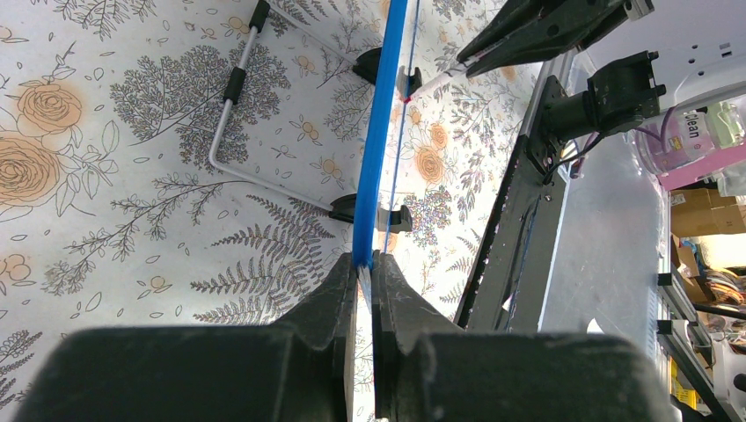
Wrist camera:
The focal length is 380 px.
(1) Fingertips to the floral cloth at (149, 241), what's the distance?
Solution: 157 millimeters
